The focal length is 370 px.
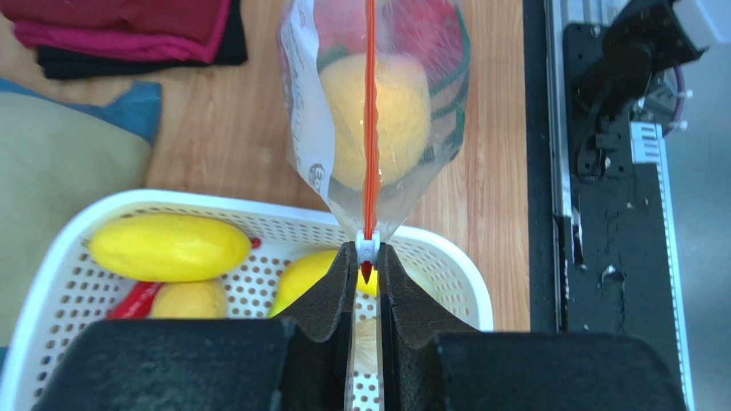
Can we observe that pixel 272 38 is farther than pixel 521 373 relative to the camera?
Yes

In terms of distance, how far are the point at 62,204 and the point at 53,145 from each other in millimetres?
47

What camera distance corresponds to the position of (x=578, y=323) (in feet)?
1.269

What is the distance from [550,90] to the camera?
0.457 meters

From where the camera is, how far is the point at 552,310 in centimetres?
40.0

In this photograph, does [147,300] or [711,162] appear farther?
[711,162]

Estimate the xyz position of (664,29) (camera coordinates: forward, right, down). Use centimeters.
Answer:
(30.7, 24.6, -15.0)

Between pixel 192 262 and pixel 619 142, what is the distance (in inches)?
18.26

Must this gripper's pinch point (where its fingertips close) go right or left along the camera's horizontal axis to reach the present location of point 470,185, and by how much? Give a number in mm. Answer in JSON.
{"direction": "right", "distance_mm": 112}

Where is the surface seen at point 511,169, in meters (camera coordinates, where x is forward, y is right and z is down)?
(0.421, 0.161, -0.045)

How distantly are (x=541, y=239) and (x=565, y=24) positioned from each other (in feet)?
0.918

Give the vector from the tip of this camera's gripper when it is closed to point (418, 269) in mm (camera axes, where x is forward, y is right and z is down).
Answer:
(220, 49, 41)

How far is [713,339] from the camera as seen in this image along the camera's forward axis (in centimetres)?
39.0

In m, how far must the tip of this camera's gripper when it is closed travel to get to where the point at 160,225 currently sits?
0.222

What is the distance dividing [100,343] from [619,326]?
469 millimetres

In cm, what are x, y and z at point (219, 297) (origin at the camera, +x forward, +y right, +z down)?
(33.3, -13.6, 8.0)

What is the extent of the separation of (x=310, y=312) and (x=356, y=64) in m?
0.108

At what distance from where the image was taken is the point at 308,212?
30.6 cm

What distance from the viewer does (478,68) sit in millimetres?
445

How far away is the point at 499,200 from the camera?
41.2 centimetres

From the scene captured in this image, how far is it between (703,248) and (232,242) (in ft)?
1.647

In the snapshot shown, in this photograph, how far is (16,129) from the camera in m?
0.279

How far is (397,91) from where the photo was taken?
0.152 m

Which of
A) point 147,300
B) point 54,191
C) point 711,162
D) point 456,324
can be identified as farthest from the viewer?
point 711,162

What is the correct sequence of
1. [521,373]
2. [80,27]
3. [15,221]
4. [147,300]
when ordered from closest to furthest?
[521,373], [15,221], [147,300], [80,27]

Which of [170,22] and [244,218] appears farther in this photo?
[170,22]

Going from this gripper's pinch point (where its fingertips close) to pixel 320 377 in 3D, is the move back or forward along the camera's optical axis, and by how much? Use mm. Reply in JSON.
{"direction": "back", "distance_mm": 104}
